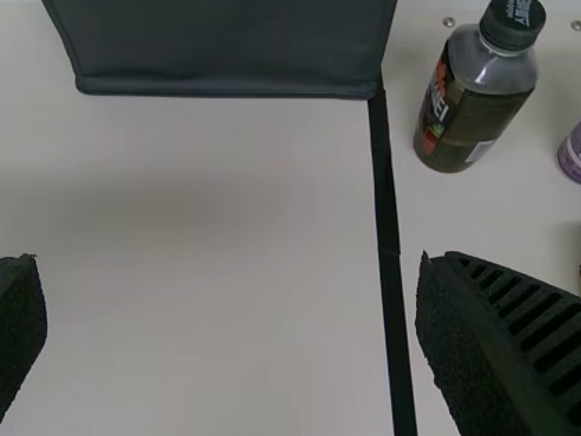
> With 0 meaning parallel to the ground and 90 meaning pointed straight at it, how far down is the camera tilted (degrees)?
63
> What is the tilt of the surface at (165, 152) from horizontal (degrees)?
0
